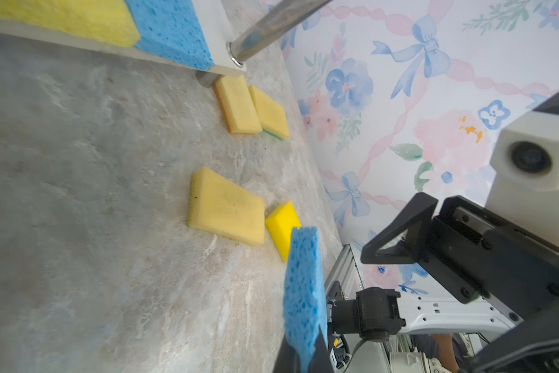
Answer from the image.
<question>If the bright yellow sponge at column 281, row 222 and the blue sponge at column 167, row 22 were towed in a line straight toward the camera, would the bright yellow sponge at column 281, row 222 be in front?</question>
<answer>no</answer>
<question>A horizontal scan of the image sees the blue sponge at column 167, row 22 before the bright yellow sponge at column 281, row 222. At which edge, right or left, does the scan finish?</question>
<answer>right</answer>
<question>Starting from the centre of the picture, which direction leads toward the blue sponge at column 167, row 22, left or right?</question>
<answer>left</answer>
<question>Which of the blue sponge at column 167, row 22 or the bright yellow sponge at column 281, row 222 leaves more empty space between itself and the top of the image?</question>
<answer>the bright yellow sponge</answer>
